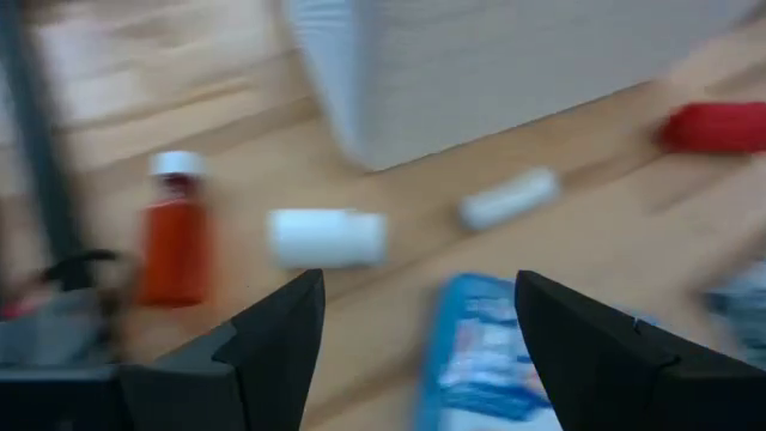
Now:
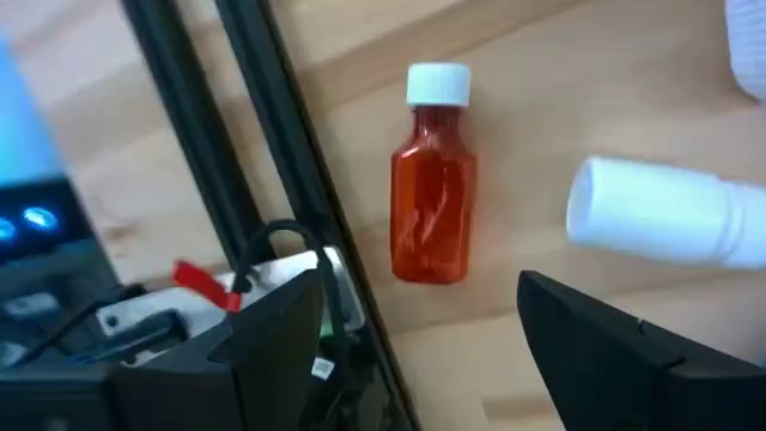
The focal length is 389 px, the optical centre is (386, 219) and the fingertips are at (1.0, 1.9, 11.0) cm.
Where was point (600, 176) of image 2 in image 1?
[282, 218]
